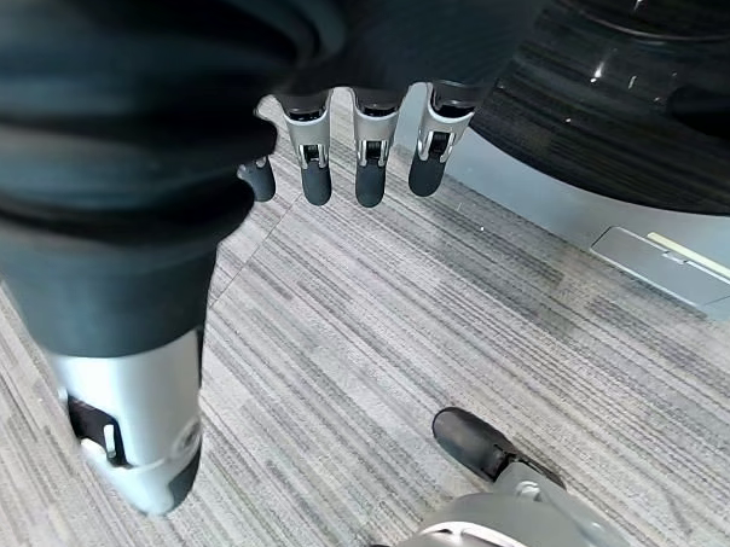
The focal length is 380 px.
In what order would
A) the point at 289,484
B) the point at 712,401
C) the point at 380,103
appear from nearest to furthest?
the point at 380,103 → the point at 712,401 → the point at 289,484

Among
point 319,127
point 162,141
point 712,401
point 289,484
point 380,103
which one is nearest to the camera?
point 162,141

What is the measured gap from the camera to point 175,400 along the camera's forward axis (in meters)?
0.072

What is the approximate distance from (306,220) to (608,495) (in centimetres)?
59.3

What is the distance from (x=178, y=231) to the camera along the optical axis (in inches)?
2.46

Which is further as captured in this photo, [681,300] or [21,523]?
[21,523]

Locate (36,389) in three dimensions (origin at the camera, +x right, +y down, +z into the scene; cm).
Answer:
(-68.4, 24.2, 73.9)

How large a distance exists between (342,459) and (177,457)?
55.6cm

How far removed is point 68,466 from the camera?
2.208 feet

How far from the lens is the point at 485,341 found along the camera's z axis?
1.862 feet

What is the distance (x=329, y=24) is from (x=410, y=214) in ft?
1.919

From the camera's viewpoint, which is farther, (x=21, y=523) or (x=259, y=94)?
(x=21, y=523)

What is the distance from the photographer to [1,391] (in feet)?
2.503

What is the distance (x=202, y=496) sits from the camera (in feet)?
1.977

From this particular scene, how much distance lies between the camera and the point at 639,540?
47.3 centimetres

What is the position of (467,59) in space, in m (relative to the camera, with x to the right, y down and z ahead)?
(0.023, -0.049, 0.092)

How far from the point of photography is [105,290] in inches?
2.30

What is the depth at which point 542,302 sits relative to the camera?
56.6cm

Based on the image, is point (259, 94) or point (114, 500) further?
point (114, 500)

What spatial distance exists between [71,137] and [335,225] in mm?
629

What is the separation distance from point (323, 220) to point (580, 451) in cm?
51.3

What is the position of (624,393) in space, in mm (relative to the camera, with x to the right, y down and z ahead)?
(335, 157, 516)

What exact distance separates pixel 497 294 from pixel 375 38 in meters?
0.543
